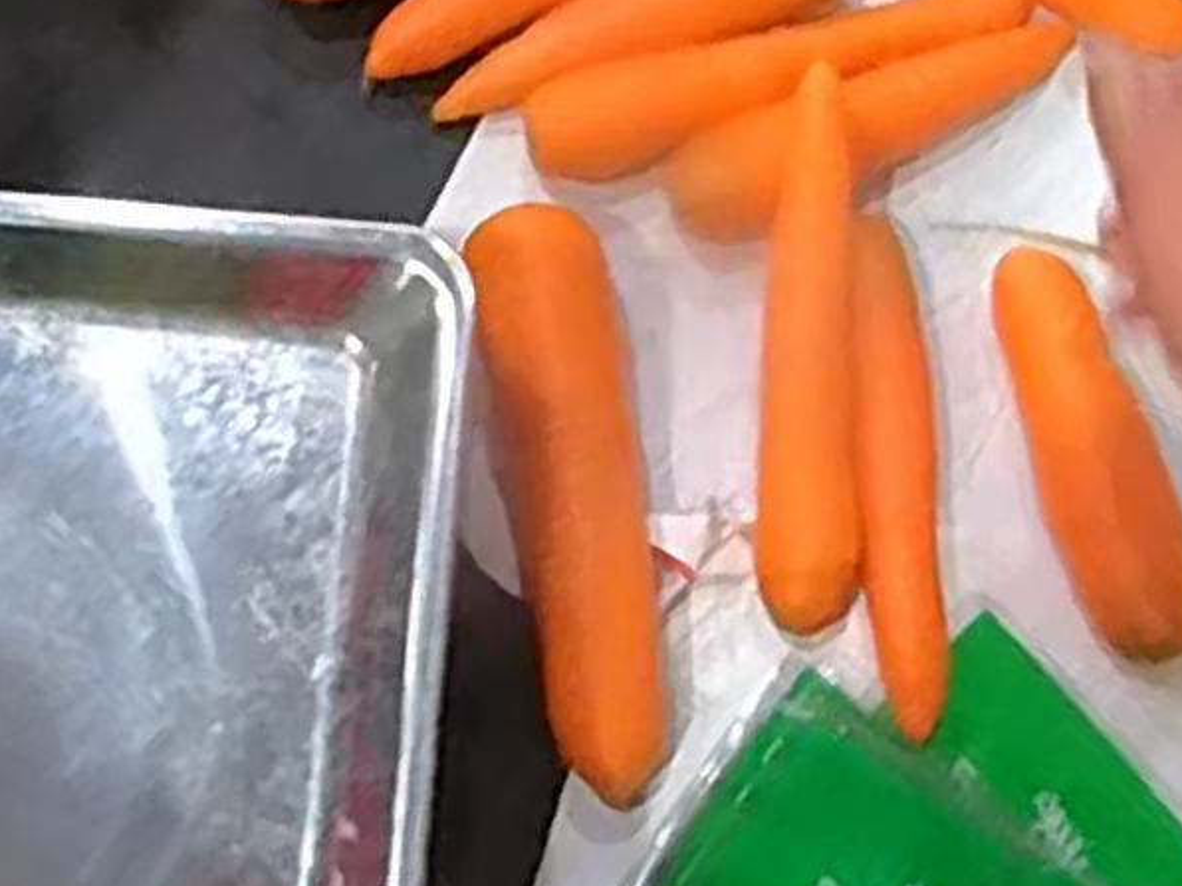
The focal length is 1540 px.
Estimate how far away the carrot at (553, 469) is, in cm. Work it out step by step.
Edges: (529, 202), (621, 806)
Real size ≈ 17.9 cm
Size in the image = sqrt((621 - 529)^2 + (806 - 202)^2) = 611 px
Depth = focal length * real size / size in the image = 1540 * 17.9 / 611 = 45.1 cm
